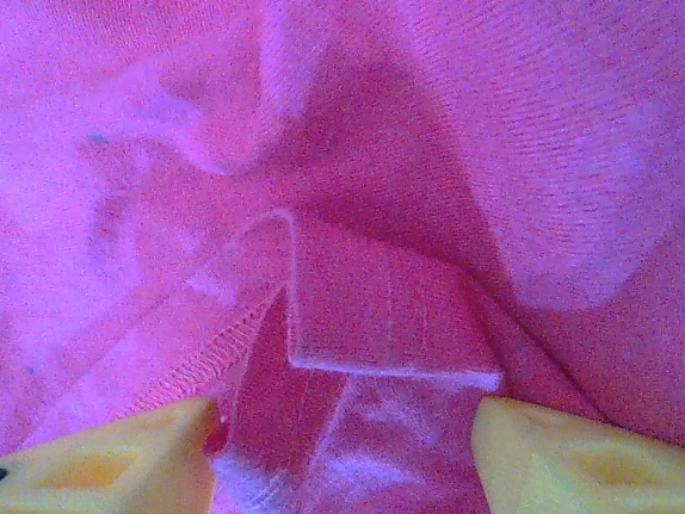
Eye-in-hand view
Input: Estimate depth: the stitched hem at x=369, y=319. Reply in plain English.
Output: 3.1 in.
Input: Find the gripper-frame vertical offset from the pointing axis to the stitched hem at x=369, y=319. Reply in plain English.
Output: You need 1.0 in up.
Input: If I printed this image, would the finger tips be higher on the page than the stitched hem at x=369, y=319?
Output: No.
